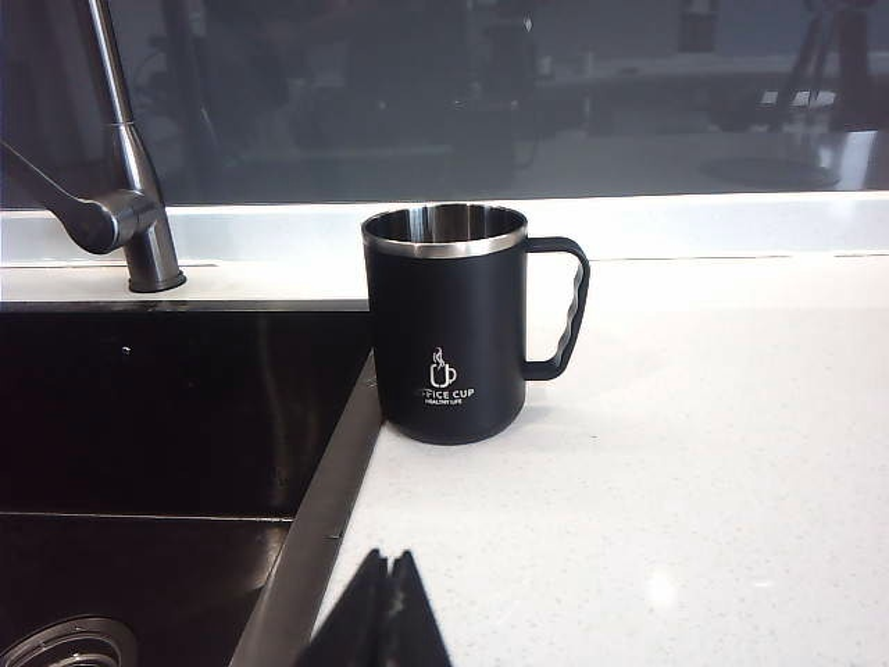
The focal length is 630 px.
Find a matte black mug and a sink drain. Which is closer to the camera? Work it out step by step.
Matte black mug: pixel (450, 324), depth ≈ 29.8 cm
Sink drain: pixel (70, 645), depth ≈ 46.3 cm
Depths: 29.8 < 46.3
Closer: matte black mug
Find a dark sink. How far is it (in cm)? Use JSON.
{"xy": [153, 416], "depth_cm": 54.4}
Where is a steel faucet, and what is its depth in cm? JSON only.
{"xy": [124, 167], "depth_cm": 53.3}
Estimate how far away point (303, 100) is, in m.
0.582
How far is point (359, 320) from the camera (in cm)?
49.1
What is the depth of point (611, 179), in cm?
59.1
